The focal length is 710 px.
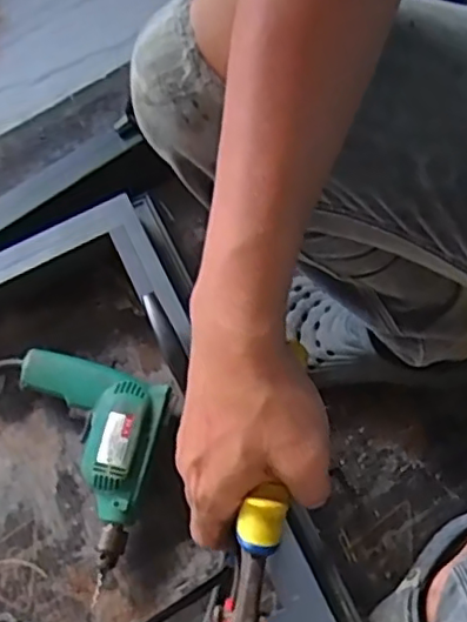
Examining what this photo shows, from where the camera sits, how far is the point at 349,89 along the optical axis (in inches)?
13.41

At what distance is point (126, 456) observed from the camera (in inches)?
27.61

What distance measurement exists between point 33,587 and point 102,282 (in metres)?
0.332

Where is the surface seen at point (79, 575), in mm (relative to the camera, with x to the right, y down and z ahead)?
(-157, 274, 731)

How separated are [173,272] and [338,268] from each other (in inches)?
11.01

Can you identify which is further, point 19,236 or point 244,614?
point 19,236

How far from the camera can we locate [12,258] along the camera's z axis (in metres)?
0.758

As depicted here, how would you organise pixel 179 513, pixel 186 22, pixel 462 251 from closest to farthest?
pixel 186 22 < pixel 462 251 < pixel 179 513

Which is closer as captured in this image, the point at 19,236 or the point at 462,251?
the point at 462,251

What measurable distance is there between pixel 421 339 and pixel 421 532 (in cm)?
22.4

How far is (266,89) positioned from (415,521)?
1.772ft

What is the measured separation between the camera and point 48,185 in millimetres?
793

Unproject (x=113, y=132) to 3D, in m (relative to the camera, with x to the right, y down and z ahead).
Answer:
(-0.130, -0.195, 0.811)

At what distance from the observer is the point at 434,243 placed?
0.437 meters

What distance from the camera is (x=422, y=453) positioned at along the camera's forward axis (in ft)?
2.417

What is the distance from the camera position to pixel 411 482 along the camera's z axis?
730 millimetres

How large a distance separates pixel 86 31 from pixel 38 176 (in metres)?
0.232

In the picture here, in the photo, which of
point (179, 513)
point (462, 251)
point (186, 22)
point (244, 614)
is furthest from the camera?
point (179, 513)

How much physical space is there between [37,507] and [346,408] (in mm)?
343

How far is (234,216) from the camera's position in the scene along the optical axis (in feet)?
1.091

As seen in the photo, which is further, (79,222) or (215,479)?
(79,222)

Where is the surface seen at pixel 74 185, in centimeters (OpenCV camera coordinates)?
(-17.1, -13.5, 80.2)

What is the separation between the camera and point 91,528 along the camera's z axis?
74.3 cm
